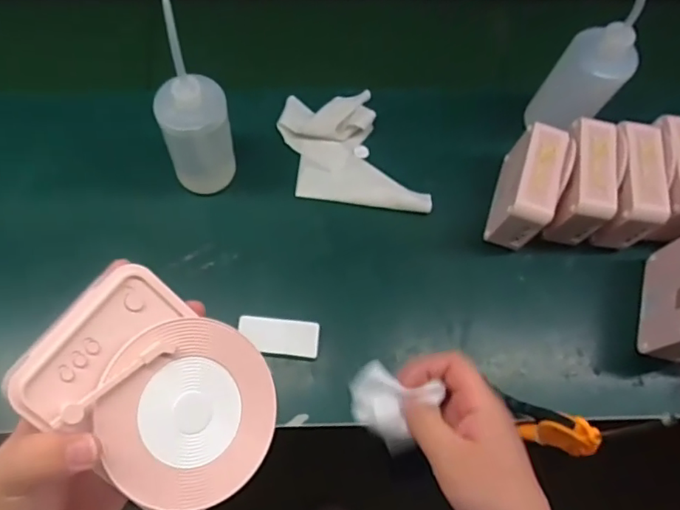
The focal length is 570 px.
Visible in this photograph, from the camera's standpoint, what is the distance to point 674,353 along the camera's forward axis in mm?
622

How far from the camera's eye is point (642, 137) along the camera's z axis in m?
0.663

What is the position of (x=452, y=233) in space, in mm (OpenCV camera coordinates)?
(134, -25, 697)

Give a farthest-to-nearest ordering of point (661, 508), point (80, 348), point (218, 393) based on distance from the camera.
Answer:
point (661, 508)
point (218, 393)
point (80, 348)

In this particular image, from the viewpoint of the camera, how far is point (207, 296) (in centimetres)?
65.4

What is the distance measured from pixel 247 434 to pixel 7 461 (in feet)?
0.407

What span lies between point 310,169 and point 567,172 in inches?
11.61

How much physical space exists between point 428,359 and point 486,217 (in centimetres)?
34.2

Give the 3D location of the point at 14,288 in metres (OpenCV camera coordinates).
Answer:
(-0.410, 0.043, 0.682)

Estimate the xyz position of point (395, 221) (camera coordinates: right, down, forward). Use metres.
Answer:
(0.066, -0.041, 0.697)

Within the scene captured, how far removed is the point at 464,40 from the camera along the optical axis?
35.78 inches

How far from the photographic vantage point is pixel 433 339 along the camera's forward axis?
2.153ft

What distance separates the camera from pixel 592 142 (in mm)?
658

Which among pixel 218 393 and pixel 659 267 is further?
pixel 659 267

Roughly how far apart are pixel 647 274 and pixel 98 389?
0.648 metres

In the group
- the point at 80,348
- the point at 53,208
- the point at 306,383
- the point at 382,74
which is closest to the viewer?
the point at 80,348

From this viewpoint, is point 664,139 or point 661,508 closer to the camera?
point 664,139

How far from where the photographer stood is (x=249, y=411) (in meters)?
0.324

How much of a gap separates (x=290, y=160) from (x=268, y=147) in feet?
0.118

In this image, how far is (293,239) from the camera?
2.249 feet

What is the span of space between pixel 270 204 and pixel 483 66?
0.433 meters

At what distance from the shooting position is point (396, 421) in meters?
0.425

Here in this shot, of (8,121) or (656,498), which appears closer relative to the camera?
(8,121)
